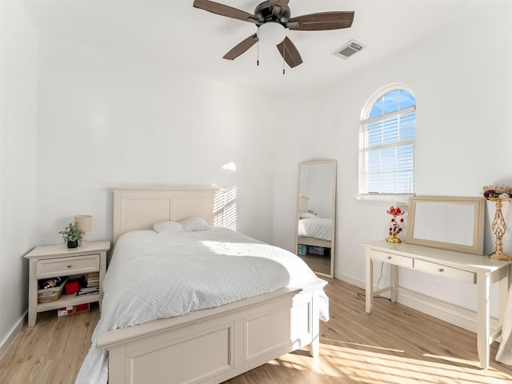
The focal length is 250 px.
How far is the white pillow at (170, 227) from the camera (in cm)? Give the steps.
Endpoints: (152, 227), (182, 225)
Actual span ~ 36.3 cm
Apparent span = sqrt((182 - 152)**2 + (227 - 225)**2) = 30 px
Depth = focal length * actual span / apparent span = 250 * 36.3 / 30 = 302.5 cm
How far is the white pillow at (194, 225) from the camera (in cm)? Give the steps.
Endpoints: (180, 225), (208, 223)
Actual span ~ 35.0 cm
Apparent span = sqrt((208 - 180)**2 + (225 - 223)**2) = 28 px
Depth = focal length * actual span / apparent span = 250 * 35.0 / 28 = 312.5 cm
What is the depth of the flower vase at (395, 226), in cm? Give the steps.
Endpoints: (396, 206), (395, 243)
Actual span ~ 40.8 cm
Apparent span = sqrt((396 - 395)**2 + (243 - 206)**2) = 37 px
Depth = focal length * actual span / apparent span = 250 * 40.8 / 37 = 275.7 cm
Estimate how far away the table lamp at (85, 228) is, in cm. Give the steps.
Endpoints: (81, 214), (81, 245)
Actual span ~ 32.5 cm
Apparent span = 245 - 214 = 31 px
Depth = focal length * actual span / apparent span = 250 * 32.5 / 31 = 262.1 cm
